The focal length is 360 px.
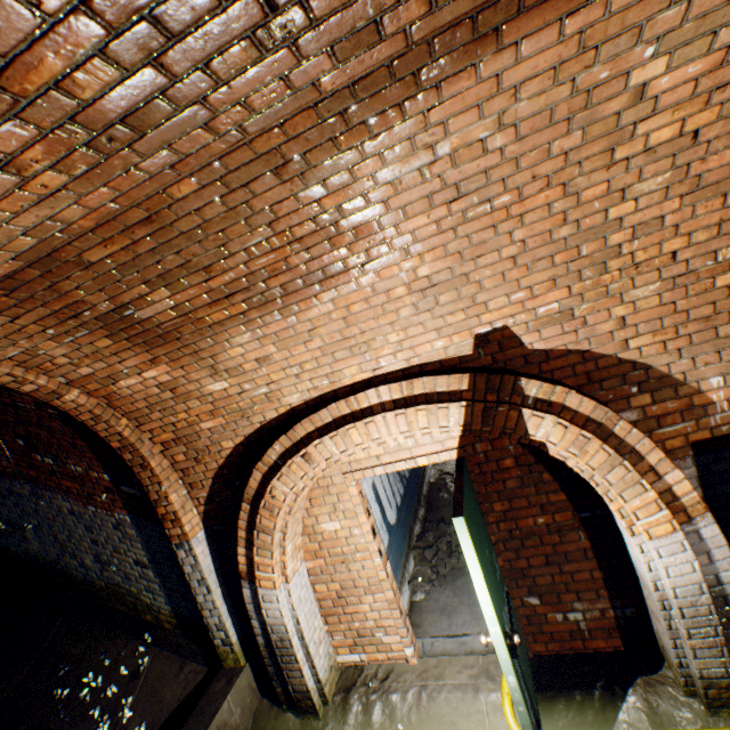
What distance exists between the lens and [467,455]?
132 inches

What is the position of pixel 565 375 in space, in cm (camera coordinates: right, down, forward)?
(156, 8, 284)

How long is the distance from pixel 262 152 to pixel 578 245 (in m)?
1.96

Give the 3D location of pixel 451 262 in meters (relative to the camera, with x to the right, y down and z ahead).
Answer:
(0.57, -0.67, 2.40)

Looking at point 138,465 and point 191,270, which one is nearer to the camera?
point 191,270

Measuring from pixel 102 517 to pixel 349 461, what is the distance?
3.31 meters

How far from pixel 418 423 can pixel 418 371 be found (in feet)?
1.40

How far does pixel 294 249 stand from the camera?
2.20m

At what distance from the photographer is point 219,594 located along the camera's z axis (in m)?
4.02

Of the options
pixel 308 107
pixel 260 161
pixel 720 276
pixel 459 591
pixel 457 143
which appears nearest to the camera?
pixel 308 107

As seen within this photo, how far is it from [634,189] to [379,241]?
4.83ft

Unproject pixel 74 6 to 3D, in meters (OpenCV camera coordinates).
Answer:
(-0.59, -0.73, 0.75)

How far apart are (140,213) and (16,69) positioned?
37.9 inches

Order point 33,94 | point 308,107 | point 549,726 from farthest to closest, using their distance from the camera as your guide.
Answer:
1. point 549,726
2. point 308,107
3. point 33,94

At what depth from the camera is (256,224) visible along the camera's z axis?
6.51 feet

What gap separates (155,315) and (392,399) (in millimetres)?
1875

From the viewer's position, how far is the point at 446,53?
135 centimetres

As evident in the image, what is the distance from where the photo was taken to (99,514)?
4.50 m

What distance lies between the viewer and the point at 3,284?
79.0 inches

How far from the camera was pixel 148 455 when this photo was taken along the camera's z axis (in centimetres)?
372

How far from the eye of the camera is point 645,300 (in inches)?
99.5

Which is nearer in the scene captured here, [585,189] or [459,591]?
[585,189]

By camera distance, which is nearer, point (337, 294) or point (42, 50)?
point (42, 50)
